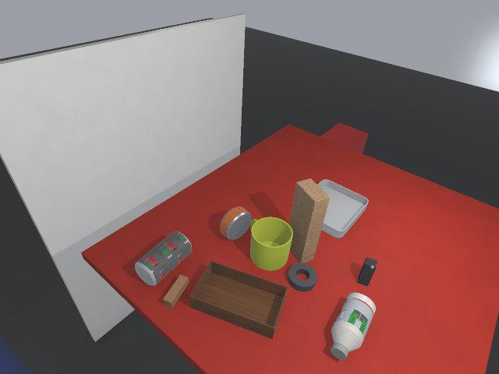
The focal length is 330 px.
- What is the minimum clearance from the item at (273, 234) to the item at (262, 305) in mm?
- 53 mm
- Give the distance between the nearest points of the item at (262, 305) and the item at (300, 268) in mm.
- 32 mm
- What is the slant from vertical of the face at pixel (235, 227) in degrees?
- 1 deg
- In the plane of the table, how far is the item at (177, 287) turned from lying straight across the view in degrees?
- 67 deg
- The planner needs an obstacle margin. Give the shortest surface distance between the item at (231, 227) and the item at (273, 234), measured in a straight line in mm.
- 13 mm
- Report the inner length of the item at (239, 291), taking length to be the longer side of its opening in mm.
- 178 mm
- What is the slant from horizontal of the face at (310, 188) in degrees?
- 0 deg
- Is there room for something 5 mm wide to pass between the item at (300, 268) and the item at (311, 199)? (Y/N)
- Y
